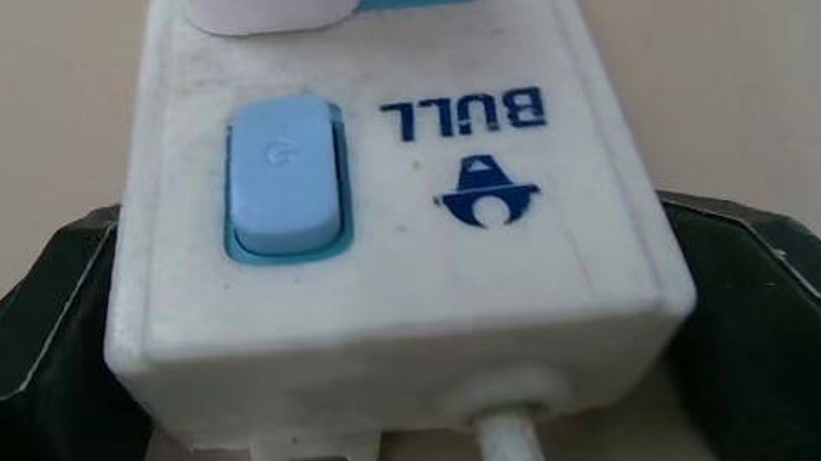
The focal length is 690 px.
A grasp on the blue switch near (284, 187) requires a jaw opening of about 11 mm.
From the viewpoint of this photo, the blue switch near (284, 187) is 69 mm away.
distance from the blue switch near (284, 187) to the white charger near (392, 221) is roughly 11 mm
